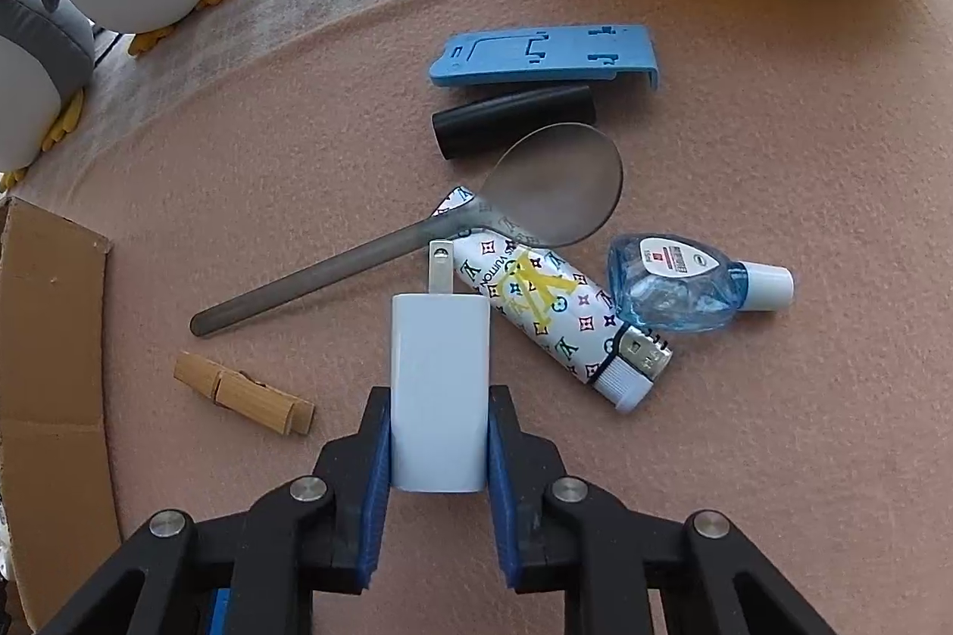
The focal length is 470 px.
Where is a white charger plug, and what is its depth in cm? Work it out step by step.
Pixel: (438, 384)
Opposite edges: (390, 365), (489, 367)
Size in the image = sqrt((489 - 390)^2 + (367 - 365)^2) = 99 px
Physical size: about 2.2 cm
Distance = focal length * physical size / size in the image = 470 * 2.2 / 99 = 10.4 cm
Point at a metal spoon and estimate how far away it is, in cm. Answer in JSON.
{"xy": [435, 231], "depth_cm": 14.0}
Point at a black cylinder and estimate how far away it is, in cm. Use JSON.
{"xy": [516, 118], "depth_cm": 13.9}
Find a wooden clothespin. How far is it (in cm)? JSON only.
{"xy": [242, 396], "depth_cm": 14.3}
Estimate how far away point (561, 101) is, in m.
0.135
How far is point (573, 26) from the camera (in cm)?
15.7
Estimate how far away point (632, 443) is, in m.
0.117
